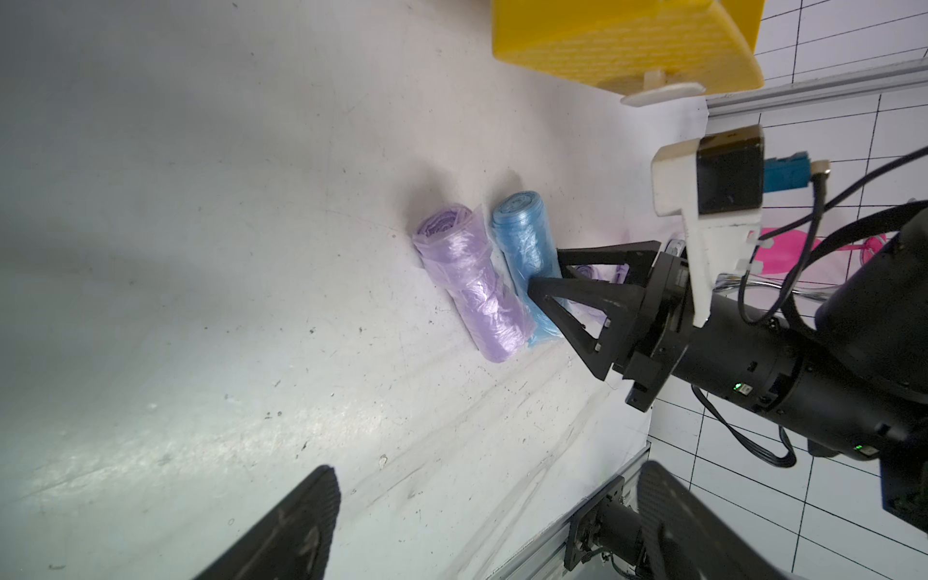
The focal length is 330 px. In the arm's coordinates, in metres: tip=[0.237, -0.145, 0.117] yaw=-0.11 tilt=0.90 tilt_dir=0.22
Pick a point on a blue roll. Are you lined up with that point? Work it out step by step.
Blue roll: pixel (520, 216)
Going straight down, the gripper lands at: (319, 371)
Offset right in the image: about 0.125 m
Offset up in the image: about 0.069 m
Image right, in the arm's axes = (cos(yaw), sin(yaw)) = (cos(-0.11), sin(-0.11)) = (0.994, -0.110)
Image up, in the arm's axes = (-sin(yaw), cos(yaw)) = (0.110, 0.994)
Move = offset right * image right + offset up * image up = 0.125 * (0.994, -0.110) + 0.069 * (0.110, 0.994) = (0.132, 0.055) m
Target = tip + move = (0.237, -0.145) + (0.132, 0.055) = (0.369, -0.090) m
Distance to move = sqrt(0.132^2 + 0.055^2) = 0.143 m
Lined up (within 0.02 m)? 0.143 >= 0.02, so no
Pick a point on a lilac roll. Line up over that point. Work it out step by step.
Lilac roll: pixel (452, 242)
Going straight down, the gripper lands at: (319, 371)
Offset right in the image: about 0.059 m
Offset up in the image: about 0.057 m
Image right, in the arm's axes = (cos(yaw), sin(yaw)) = (cos(-0.11), sin(-0.11)) = (0.994, -0.110)
Image up, in the arm's axes = (-sin(yaw), cos(yaw)) = (0.110, 0.994)
Move = offset right * image right + offset up * image up = 0.059 * (0.994, -0.110) + 0.057 * (0.110, 0.994) = (0.065, 0.050) m
Target = tip + move = (0.237, -0.145) + (0.065, 0.050) = (0.302, -0.095) m
Distance to move = sqrt(0.065^2 + 0.050^2) = 0.082 m
Lined up before moving (within 0.02 m)? 0.082 >= 0.02, so no
